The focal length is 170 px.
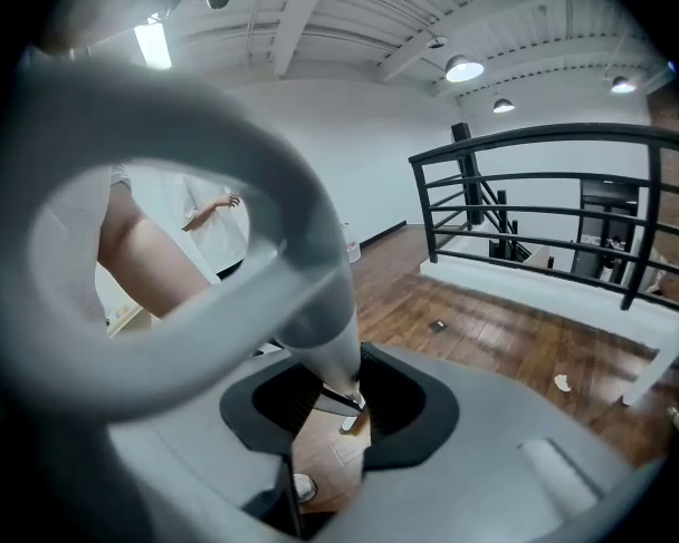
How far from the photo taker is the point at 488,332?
0.741 meters

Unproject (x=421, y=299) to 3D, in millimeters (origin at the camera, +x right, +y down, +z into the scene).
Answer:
(620, 218, 1210)

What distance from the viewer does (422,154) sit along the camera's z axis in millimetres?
953

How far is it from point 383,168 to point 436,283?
2.181 meters

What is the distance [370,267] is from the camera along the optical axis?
78.14 inches

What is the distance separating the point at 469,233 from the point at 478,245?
97.0 centimetres

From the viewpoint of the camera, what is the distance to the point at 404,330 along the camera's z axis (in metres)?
1.021

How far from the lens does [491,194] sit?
77.07 inches

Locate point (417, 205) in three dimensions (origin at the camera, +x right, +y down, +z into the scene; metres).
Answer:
(1.528, -1.283, 3.011)

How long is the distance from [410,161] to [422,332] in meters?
1.189

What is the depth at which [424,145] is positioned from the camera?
2730 millimetres

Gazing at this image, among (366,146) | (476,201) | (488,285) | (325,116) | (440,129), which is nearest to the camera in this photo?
(488,285)

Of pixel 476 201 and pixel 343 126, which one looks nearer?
pixel 476 201

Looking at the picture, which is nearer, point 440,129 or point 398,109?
point 398,109

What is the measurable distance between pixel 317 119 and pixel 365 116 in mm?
852

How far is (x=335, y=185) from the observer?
7.377 feet

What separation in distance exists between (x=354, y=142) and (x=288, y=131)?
3.256 feet

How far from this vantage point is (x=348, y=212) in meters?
2.462

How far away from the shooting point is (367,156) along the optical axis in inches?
91.17

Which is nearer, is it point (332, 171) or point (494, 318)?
point (494, 318)

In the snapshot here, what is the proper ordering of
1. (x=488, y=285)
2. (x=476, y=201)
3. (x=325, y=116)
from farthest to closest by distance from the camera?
(x=325, y=116) → (x=476, y=201) → (x=488, y=285)

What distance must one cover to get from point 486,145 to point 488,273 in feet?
2.829

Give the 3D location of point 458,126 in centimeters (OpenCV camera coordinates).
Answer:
(133.7, -160.7, 126.9)
